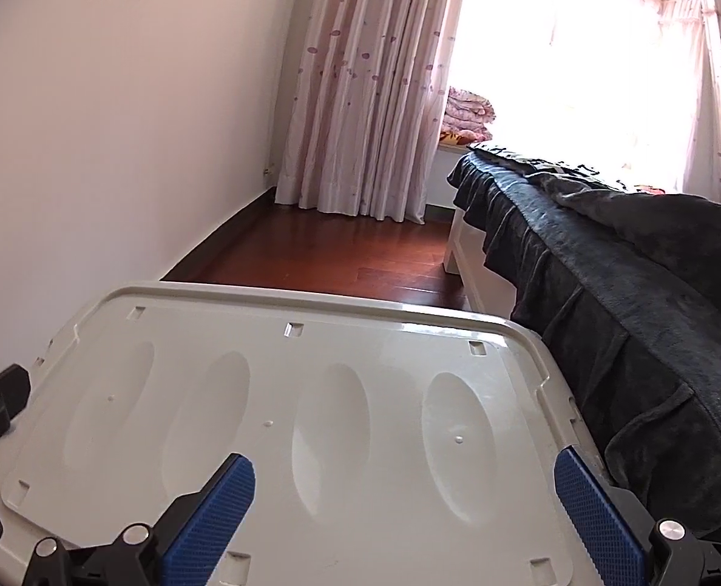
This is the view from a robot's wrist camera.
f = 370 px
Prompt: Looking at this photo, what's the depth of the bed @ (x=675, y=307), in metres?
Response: 0.310 metres.

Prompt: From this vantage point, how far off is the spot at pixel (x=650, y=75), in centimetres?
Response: 170.3 centimetres.

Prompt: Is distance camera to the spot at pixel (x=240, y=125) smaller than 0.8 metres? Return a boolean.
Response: False

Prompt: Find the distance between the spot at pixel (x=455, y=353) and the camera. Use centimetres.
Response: 43.3 centimetres.

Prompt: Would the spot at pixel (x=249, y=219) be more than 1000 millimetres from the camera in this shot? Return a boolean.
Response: True

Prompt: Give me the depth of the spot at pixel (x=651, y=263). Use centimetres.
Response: 40.0 centimetres.

